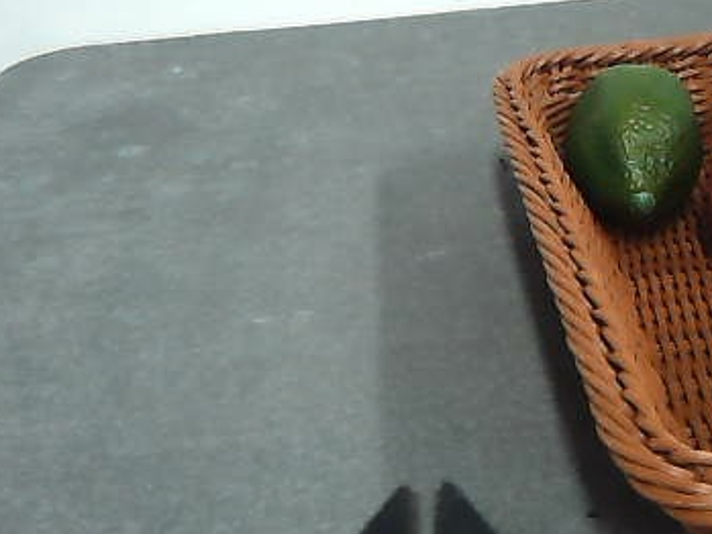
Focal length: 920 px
What's the camera depth reading for the surface at (1, 455), in mm? Number only.
324
Between the green avocado at (637, 137) and the surface at (1, 455), what's the distance, in mm? Number only.
258
Tell me how far into the scene the surface at (592, 363) sits, measured from the camera. Give it in mm. Number only.
231
I want to know how far the green avocado at (637, 137) is from the camera. Give it in mm. Number only.
354
Please report the distance between the lens and the surface at (631, 119). Give it in mm. Number only.
359
closer one? the surface at (217, 296) / the surface at (343, 506)
surface at (343, 506)
